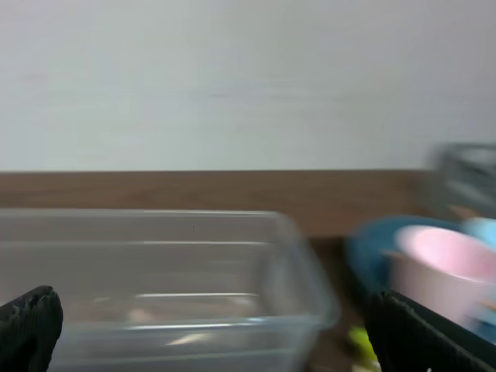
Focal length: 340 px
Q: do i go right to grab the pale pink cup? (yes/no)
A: yes
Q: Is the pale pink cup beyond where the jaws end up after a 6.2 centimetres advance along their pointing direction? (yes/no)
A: yes
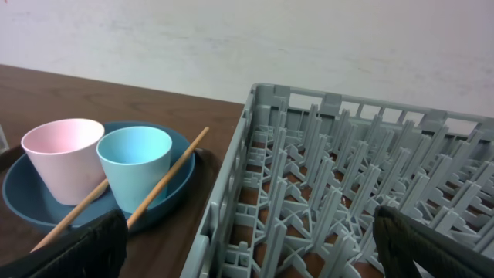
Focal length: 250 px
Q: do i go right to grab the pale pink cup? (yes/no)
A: no
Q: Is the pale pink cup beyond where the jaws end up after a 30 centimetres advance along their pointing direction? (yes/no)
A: no
